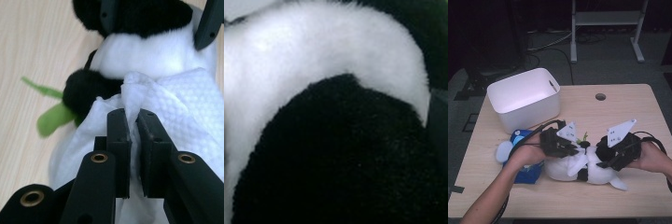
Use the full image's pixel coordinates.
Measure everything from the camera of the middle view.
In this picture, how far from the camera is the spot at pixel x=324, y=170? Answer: The spot at pixel x=324, y=170 has a depth from the camera of 0.096 metres.
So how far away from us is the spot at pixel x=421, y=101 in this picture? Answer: The camera is separated from the spot at pixel x=421, y=101 by 0.096 metres.
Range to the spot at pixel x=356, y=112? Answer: The camera sees the spot at pixel x=356, y=112 at a depth of 0.101 metres.
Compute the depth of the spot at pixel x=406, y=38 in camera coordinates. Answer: The spot at pixel x=406, y=38 lies at roughly 0.115 metres from the camera.
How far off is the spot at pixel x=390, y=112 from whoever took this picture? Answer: The estimated depth of the spot at pixel x=390, y=112 from the camera is 0.103 metres.
